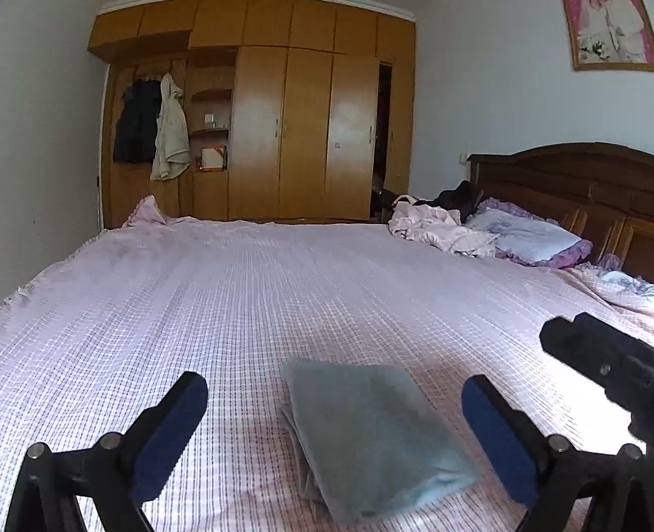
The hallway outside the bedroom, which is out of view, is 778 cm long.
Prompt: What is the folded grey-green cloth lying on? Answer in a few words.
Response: On the bed

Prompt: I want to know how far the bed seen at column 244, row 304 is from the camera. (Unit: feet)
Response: The bed seen at column 244, row 304 sits about 1.8 ft away.

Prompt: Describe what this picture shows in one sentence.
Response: Black gripper jaws reach over a large bed with a folded cloth on it, in a bedroom with wooden wardrobes along the far wall.

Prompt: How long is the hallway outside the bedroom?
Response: The hallway is 778 cm long.

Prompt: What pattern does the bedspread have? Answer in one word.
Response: Checked

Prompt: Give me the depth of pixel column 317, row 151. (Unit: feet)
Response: Its depth is about 8.2 ft.

